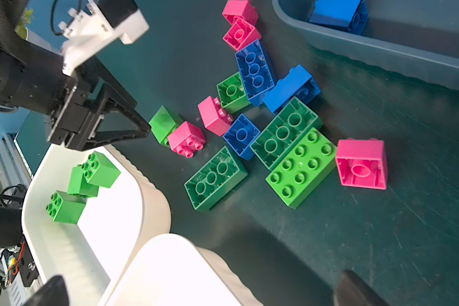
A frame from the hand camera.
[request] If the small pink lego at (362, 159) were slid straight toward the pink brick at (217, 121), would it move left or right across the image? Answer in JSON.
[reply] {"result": "left"}
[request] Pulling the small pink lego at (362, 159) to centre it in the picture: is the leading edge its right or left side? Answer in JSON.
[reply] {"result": "left"}
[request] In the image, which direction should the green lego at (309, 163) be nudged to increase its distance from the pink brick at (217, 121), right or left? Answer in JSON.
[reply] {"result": "right"}
